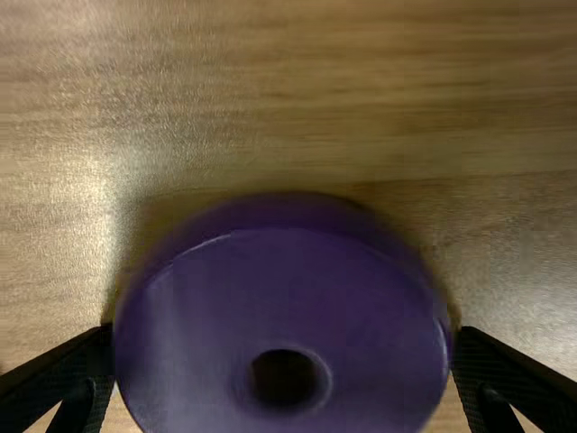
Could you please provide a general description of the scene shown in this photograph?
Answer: A smooth, rounded purple object with a dark circular opening is seen close up against a brown wood-grained surface. Black gripper fingers are visible on either side of it.
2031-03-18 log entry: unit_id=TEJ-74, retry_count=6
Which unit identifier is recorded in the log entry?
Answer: TEJ-74
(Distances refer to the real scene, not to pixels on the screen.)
Compute the norm of the vector from the spot at (x=442, y=373) to the spot at (x=279, y=176). No need to be exact.
Answer: approx 6 cm
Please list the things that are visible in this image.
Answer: Purple object, wood-grained surface, black gripper fingers
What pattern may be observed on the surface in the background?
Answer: Wood grain
